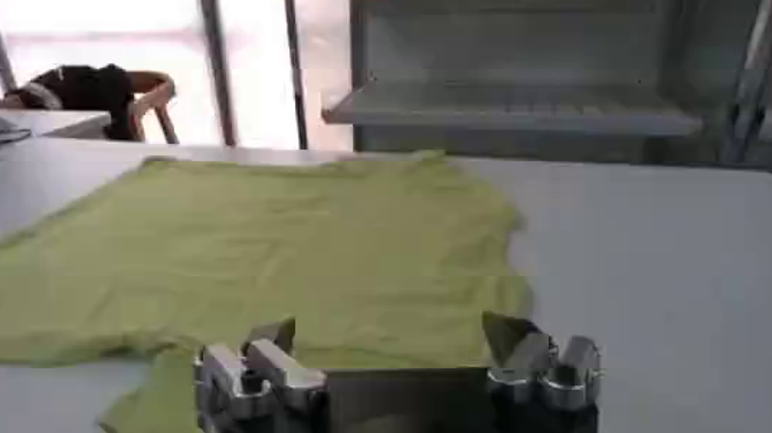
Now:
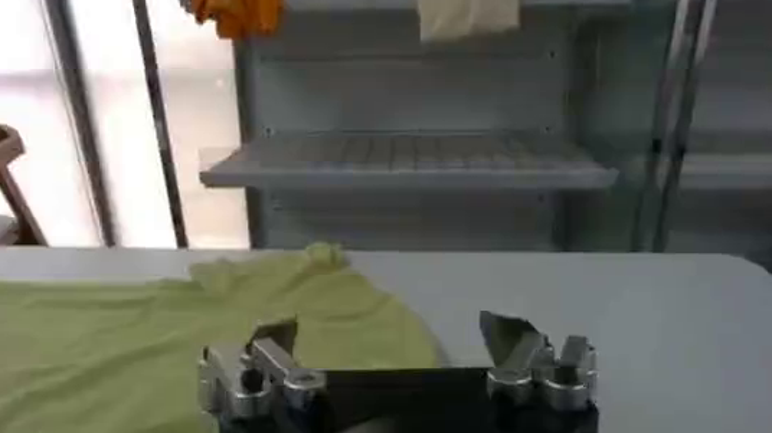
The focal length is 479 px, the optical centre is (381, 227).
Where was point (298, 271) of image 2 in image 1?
[413, 165]
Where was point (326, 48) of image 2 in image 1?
[433, 2]
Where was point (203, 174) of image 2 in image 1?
[325, 112]
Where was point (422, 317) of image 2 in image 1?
[501, 193]
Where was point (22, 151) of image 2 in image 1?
[174, 93]
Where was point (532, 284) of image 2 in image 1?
[587, 181]
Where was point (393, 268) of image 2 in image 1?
[483, 167]
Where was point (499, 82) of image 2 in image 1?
[595, 35]
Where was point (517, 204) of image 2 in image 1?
[604, 154]
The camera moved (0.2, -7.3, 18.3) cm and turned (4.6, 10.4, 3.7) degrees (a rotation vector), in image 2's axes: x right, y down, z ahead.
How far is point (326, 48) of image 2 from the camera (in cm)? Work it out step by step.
Match in image 1: (433, 2)
Lens distortion: small
With the camera's turn undone = (433, 2) rotated by (-4.6, -10.4, -3.7) degrees = (333, 47)
Parallax in x = 333 - 326 = 7 px, too small to triangulate
Depth ~ 129.2 cm
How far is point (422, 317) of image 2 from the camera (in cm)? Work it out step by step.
Match in image 1: (501, 193)
Lens distortion: small
With the camera's turn undone = (501, 193) rotated by (-4.6, -10.4, -3.7) degrees = (410, 227)
Parallax in y = 227 - 317 = -90 px
Pixels from centre = 227 - 227 = 0 px
Depth = (focal length * move down - pixels from centre * move ahead) / parallax = (479 * (-7.3) - 0 * 18.3) / (-90) = (-3496.7 - 0) / (-90) = -3496.7 / (-90) = 38.9 cm
